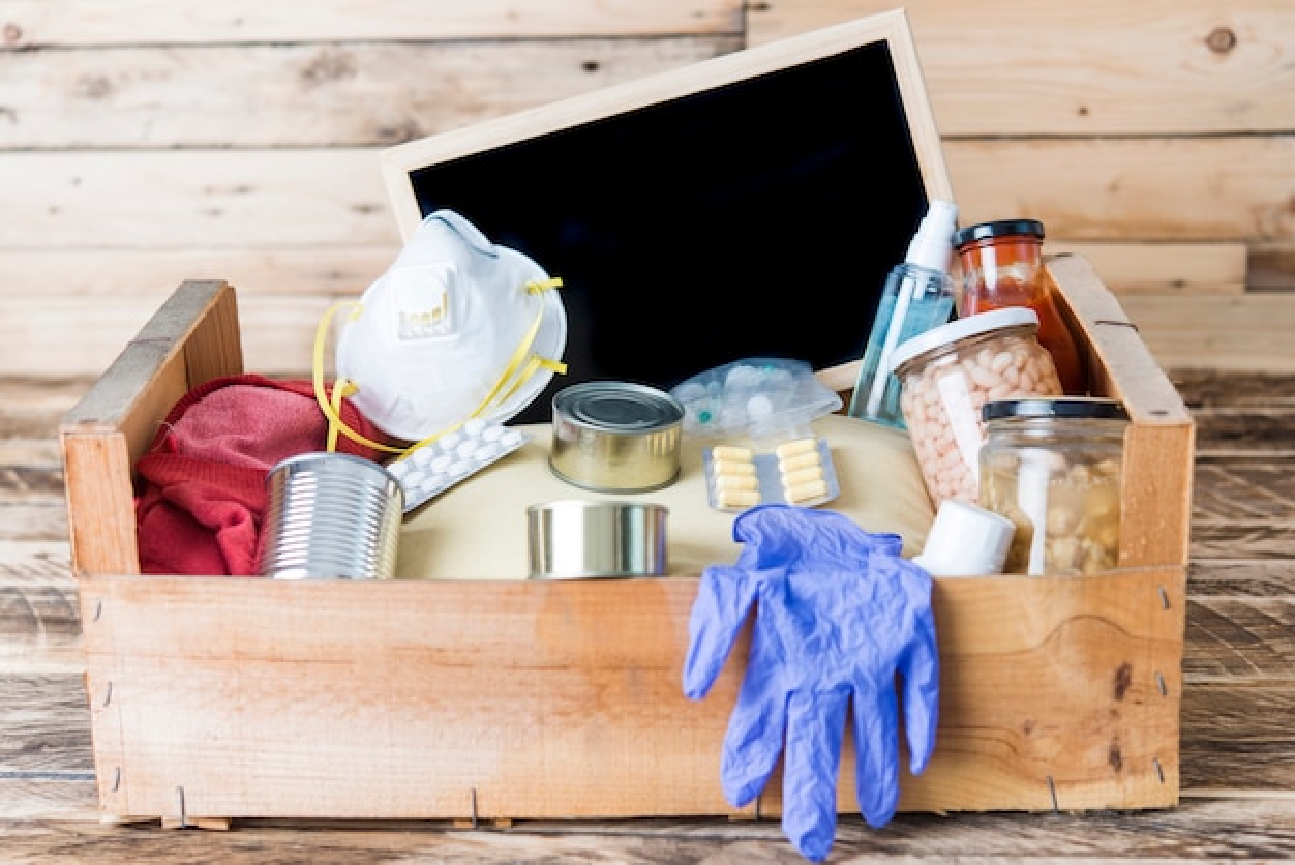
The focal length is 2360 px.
The longest side of the wooden crate is approximately 55 centimetres.
The jar with white beans @ [965, 390] measures 9 centimetres across.
The camera is separated from the red folded cloth by 131 centimetres.
Weighing the wooden crate against the clear plastic bottle @ [907, 313] for camera distance, the nearer is the wooden crate.
The clear plastic bottle @ [907, 313] is roughly 4 centimetres across.
